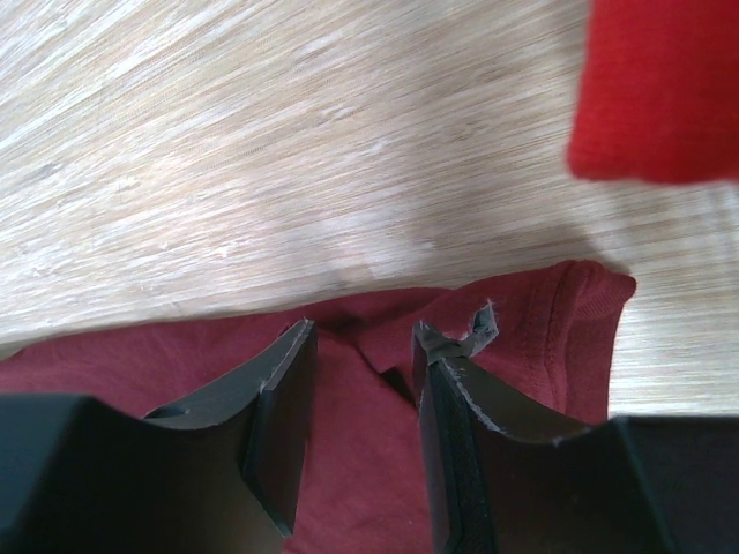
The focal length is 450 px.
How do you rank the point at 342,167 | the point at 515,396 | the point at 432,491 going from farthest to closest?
1. the point at 342,167
2. the point at 432,491
3. the point at 515,396

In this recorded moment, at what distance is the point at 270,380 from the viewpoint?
93 mm

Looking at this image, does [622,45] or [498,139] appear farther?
[498,139]

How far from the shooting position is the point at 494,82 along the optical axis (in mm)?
142

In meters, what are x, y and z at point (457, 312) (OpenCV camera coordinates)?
(0.029, 0.012, 0.152)

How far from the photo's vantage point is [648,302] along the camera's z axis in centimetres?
15.2

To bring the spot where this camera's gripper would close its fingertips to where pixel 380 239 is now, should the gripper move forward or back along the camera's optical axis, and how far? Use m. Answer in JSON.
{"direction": "forward", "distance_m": 0.032}

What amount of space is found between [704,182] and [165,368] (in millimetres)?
271

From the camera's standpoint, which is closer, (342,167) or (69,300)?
(342,167)

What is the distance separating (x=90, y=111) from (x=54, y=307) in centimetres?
15.2

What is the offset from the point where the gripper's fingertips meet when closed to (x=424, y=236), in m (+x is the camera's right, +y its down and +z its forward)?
(0.023, -0.033, 0.024)

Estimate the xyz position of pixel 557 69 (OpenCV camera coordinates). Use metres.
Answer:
(0.056, -0.062, 0.134)

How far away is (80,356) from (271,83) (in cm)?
23.2

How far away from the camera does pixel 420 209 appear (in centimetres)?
17.0

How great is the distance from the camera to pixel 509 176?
0.152 m

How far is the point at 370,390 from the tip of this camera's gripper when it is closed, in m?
0.056

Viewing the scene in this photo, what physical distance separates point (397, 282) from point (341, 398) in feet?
0.205

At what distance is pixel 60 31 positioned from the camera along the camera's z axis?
0.656 ft

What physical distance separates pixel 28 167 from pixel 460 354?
263 millimetres

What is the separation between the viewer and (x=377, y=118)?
0.529 ft

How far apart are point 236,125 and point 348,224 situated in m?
0.062

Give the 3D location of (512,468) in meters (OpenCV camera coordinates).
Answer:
(0.016, 0.022, 0.051)

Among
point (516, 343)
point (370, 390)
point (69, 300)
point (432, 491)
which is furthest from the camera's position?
point (69, 300)

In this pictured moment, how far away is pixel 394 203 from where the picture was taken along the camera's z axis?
0.173m

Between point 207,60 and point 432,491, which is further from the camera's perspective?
point 207,60

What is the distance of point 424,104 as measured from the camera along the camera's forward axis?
15.3cm

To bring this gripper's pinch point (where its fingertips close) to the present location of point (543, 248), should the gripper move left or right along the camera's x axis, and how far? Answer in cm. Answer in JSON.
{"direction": "right", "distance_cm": 6.3}
